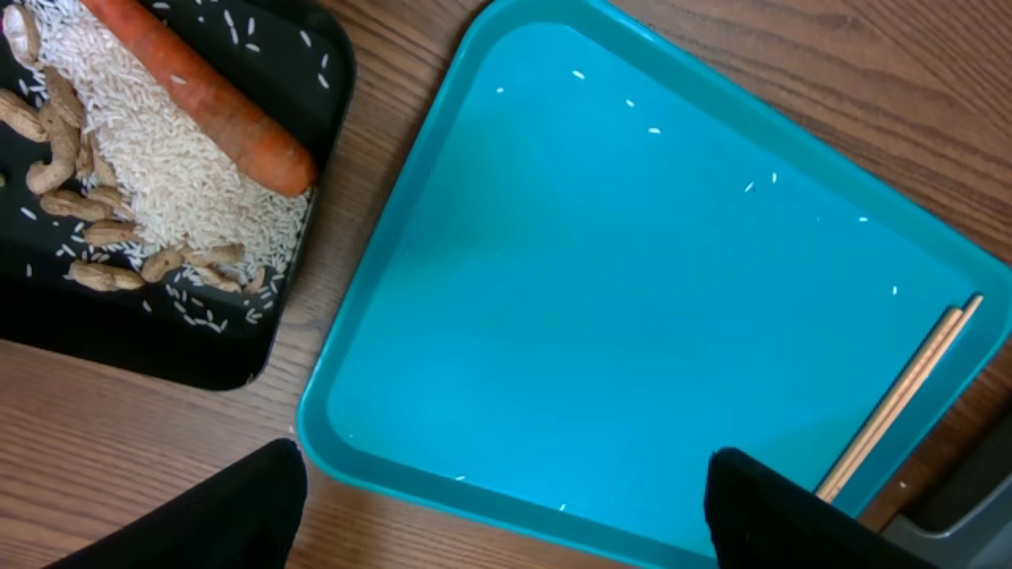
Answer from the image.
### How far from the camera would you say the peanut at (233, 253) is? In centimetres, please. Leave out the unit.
26.2

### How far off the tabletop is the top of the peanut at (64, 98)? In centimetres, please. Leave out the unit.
1.5

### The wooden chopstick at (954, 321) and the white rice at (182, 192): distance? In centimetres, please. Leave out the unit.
48.5

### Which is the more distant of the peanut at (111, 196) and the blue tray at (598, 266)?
blue tray

